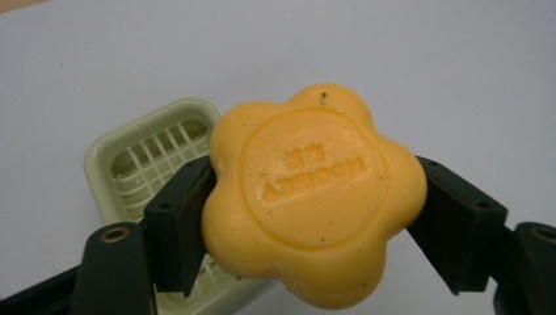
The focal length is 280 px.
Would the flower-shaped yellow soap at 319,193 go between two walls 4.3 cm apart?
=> no
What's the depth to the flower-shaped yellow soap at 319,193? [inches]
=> 2.6
